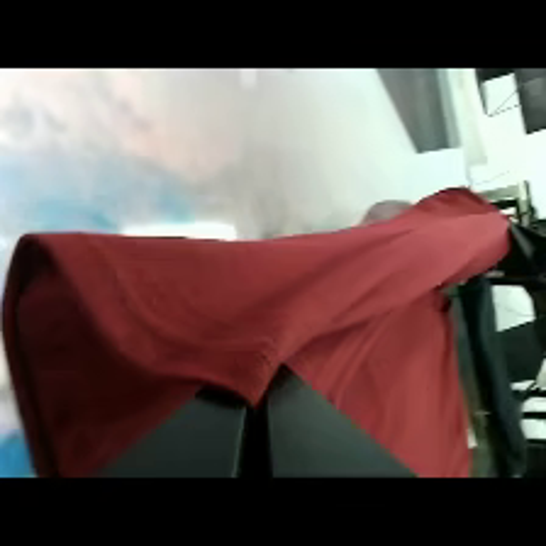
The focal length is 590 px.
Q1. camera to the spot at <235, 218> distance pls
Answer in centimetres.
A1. about 39.2 centimeters

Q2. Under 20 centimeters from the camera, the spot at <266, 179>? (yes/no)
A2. no

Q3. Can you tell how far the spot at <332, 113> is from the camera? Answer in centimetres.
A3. about 57.7 centimeters

